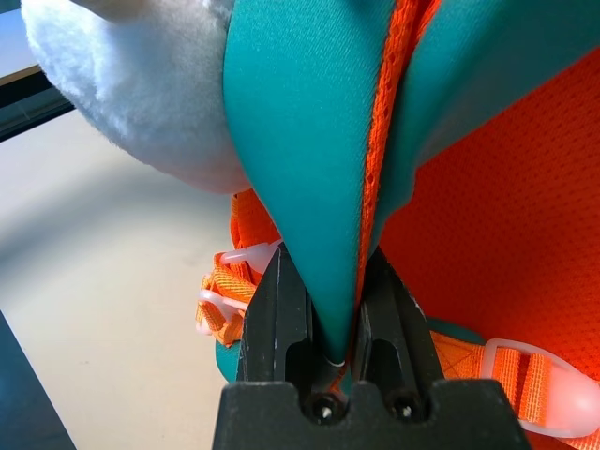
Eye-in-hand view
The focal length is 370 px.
### Find the distance between pixel (313, 30) and the camera. Measure in mm. No need to be exact. Tell me briefly.
69 mm, roughly.

### What is the depth value of pixel (556, 217) (mm)? No need to be exact. Tell me briefly.
117 mm from the camera.

### Can you tell how far pixel (364, 313) is from the camera (mm)? No need to be exact. Answer in a sentence.
It's roughly 87 mm from the lens.

### Next: pixel (352, 339) or pixel (528, 226), which is closer to the camera? Answer in a sentence.
Pretty sure it's pixel (352, 339).

### Which of pixel (397, 37) and pixel (572, 224) is at the greater distance from the camera? Tell me briefly.
Pixel (572, 224), by depth.

